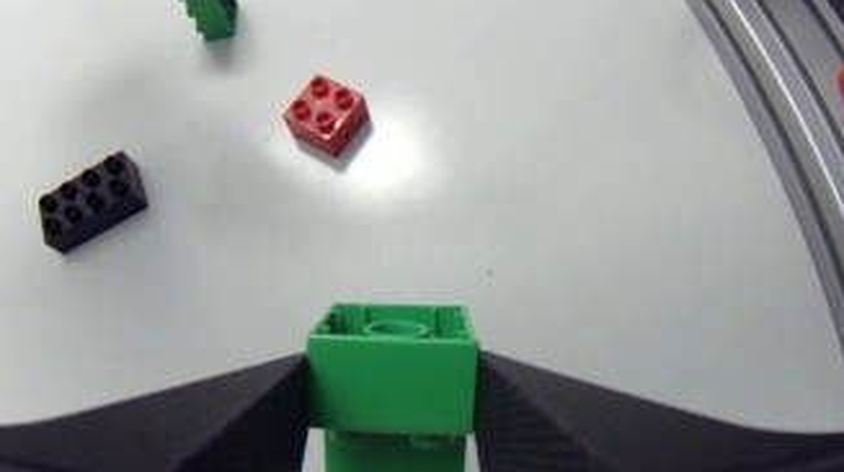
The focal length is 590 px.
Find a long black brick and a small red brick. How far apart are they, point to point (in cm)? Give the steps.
Long black brick: pixel (91, 199), depth ≈ 29.6 cm
Small red brick: pixel (329, 117), depth ≈ 29.4 cm
Gap in the image plane ≈ 14.0 cm
Depth gap = 29.6 − 29.4 = 0.2 cm
Total distance = √(gap in the image plane² + depth gap²) = √(14.0² + 0.2²) = 14.0 cm
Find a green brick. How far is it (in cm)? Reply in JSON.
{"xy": [393, 383], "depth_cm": 10.4}
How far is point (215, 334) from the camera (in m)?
0.276
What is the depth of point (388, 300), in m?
0.272
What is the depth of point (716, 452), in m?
0.043
